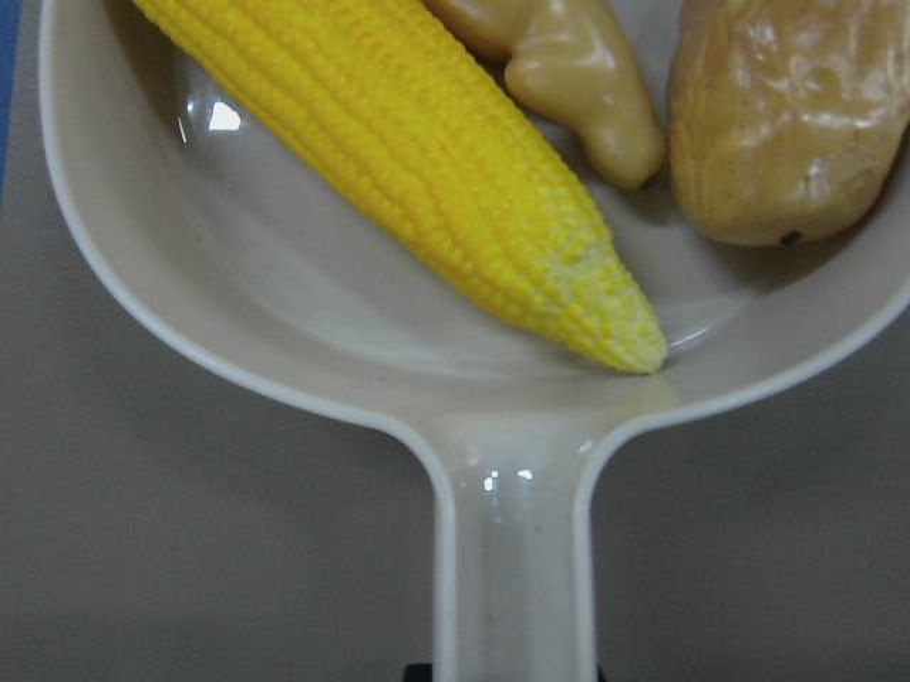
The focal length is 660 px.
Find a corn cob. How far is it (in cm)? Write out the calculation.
Location: (361, 84)
Opposite edges: (366, 216), (492, 78)
Apparent span = sqrt((492 - 366)**2 + (216 - 78)**2) = 187 px
Actual span ~ 4.9 cm
Distance from the camera = focal length * actual span / apparent span = 660 * 4.9 / 187 = 17.3 cm
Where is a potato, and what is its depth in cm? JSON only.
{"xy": [788, 91], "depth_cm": 15.5}
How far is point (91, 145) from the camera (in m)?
0.16
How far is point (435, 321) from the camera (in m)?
0.20
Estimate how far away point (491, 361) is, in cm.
19.5
